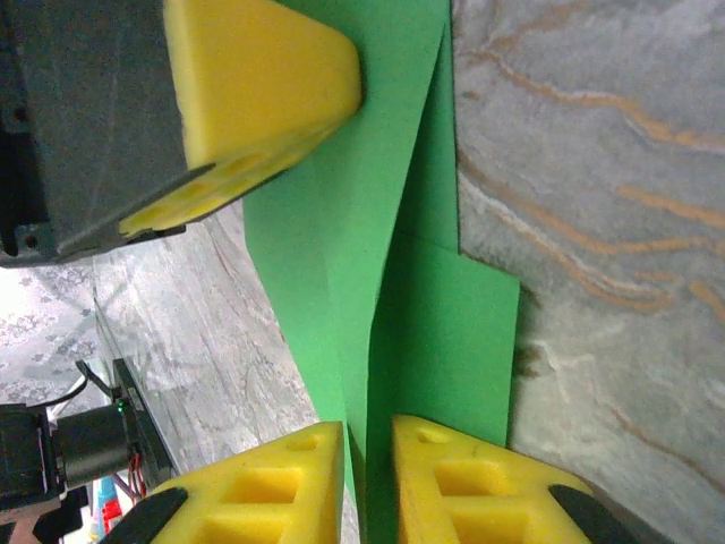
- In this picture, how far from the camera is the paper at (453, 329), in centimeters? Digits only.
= 8.2
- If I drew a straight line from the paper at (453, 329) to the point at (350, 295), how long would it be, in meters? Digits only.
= 0.029
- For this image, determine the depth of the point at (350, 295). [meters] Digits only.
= 0.102
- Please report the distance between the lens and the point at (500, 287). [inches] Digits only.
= 2.9
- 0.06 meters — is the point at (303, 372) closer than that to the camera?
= no
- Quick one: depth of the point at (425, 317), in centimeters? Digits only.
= 8.7
